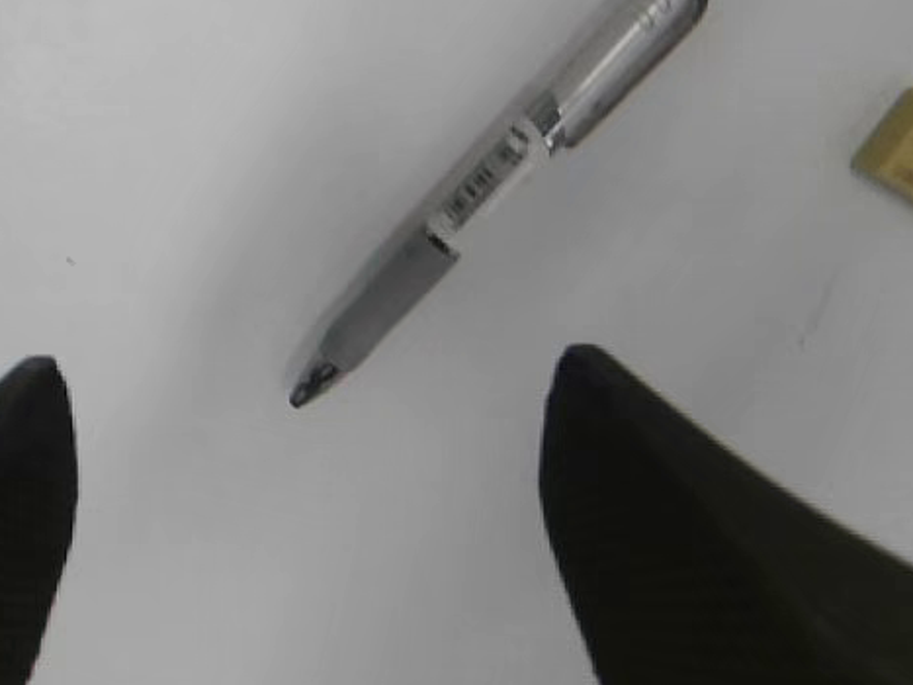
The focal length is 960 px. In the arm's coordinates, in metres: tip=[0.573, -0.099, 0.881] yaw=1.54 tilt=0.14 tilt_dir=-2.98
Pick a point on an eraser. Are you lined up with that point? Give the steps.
Eraser: at (900, 155)
Spot straight below the gripper: (314, 207)
Offset right in the image ≈ 0.126 m
Offset up in the image ≈ 0.014 m
Image right, in the arm's axes = (cos(yaw), sin(yaw)) = (cos(1.54), sin(1.54)) = (0.031, 1.000)
Image up, in the arm's axes = (-sin(yaw), cos(yaw)) = (-1.000, 0.031)
Move = offset right · image right + offset up · image up = 0.126 · (0.031, 1.000) + 0.014 · (-1.000, 0.031) = (-0.010, 0.126) m
Goal = tip + move = (0.573, -0.099) + (-0.010, 0.126) = (0.563, 0.027) m
Length of the move = √((-0.010)² + 0.126²) = 0.126 m
Lined up (within 0.02 m)? 0.126 ≥ 0.02, so no
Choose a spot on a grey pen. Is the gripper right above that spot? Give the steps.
Grey pen: at (665, 6)
Spot straight below the gripper: (314, 207)
Offset right in the image ≈ 0.072 m
Offset up in the image ≈ 0.045 m
Image right, in the arm's axes = (cos(yaw), sin(yaw)) = (cos(1.54), sin(1.54)) = (0.031, 1.000)
Image up, in the arm's axes = (-sin(yaw), cos(yaw)) = (-1.000, 0.031)
Move = offset right · image right + offset up · image up = 0.072 · (0.031, 1.000) + 0.045 · (-1.000, 0.031) = (-0.043, 0.073) m
Goal = tip + move = (0.573, -0.099) + (-0.043, 0.073) = (0.530, -0.026) m
Length of the move = √((-0.043)² + 0.073²) = 0.085 m
Lined up (within 0.02 m)? 0.085 ≥ 0.02, so no
